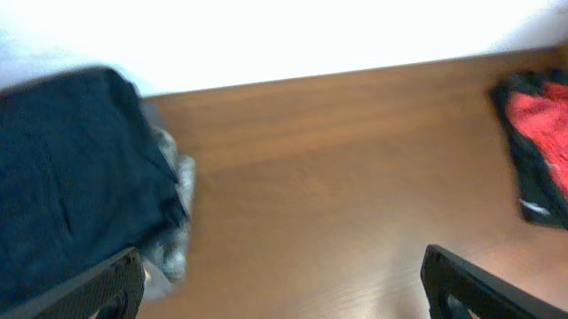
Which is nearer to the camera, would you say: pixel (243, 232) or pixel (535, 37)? Pixel (243, 232).
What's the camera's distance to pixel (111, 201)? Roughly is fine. 37 cm.
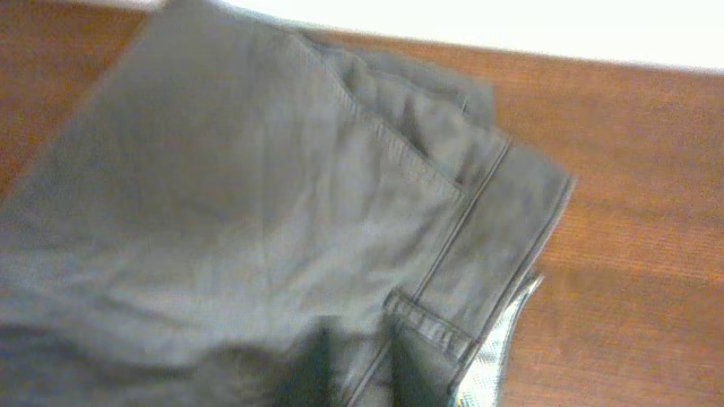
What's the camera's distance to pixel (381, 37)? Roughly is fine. 26 cm.
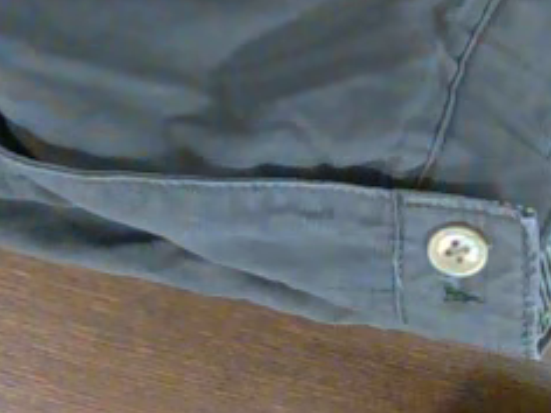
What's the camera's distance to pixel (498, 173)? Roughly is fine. 19 cm.
